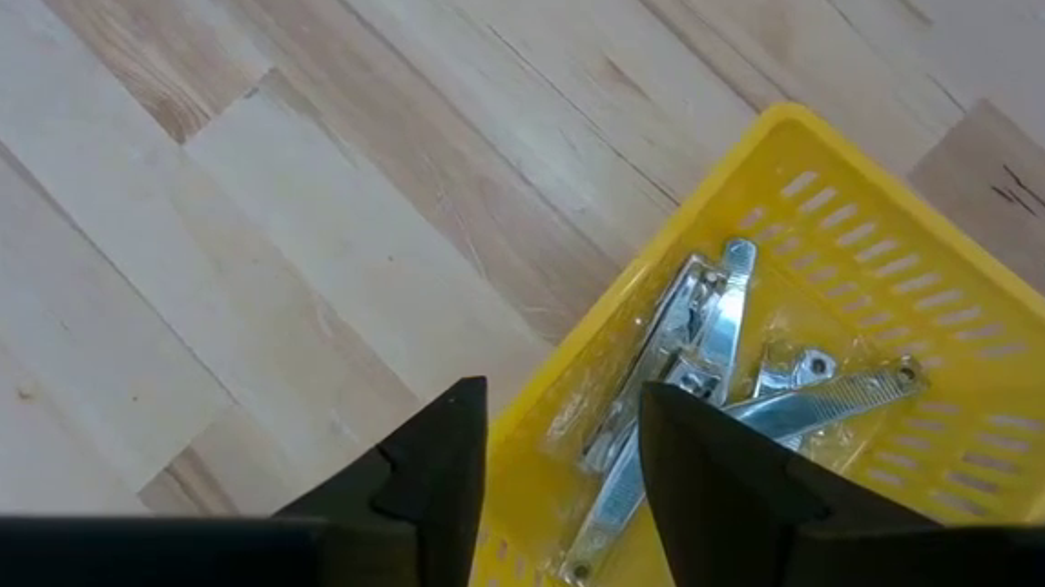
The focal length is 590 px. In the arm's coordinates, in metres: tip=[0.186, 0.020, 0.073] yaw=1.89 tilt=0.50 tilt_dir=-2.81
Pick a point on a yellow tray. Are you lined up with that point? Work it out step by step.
Yellow tray: at (974, 453)
Spot straight below the gripper: (551, 395)
Offset right in the picture ≈ 0.120 m
Offset up in the picture ≈ -0.016 m
Picture right, in the arm's axes = (cos(yaw), sin(yaw)) = (cos(1.89), sin(1.89)) = (-0.314, 0.949)
Picture up, in the arm's axes = (-sin(yaw), cos(yaw)) = (-0.949, -0.314)
Move = offset right · picture right + offset up · picture up = 0.120 · (-0.314, 0.949) + (-0.016) · (-0.949, -0.314) = (-0.022, 0.119) m
Target = tip + move = (0.186, 0.020) + (-0.022, 0.119) = (0.164, 0.139) m
Distance to move = √((-0.022)² + 0.119²) = 0.121 m
Lined up (within 0.02 m)? 0.121 ≥ 0.02, so no
